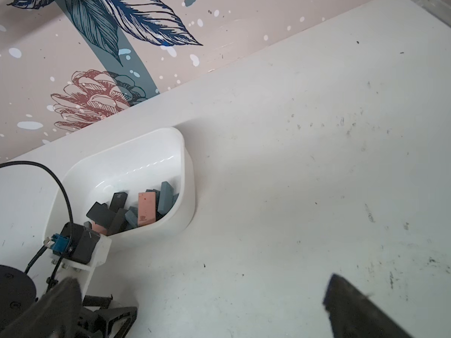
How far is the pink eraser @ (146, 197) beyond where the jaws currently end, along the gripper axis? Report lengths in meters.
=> Approx. 0.240 meters.
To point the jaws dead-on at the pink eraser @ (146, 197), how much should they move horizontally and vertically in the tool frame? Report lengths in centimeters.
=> Shift 8.4 centimeters left and 14.3 centimeters down.
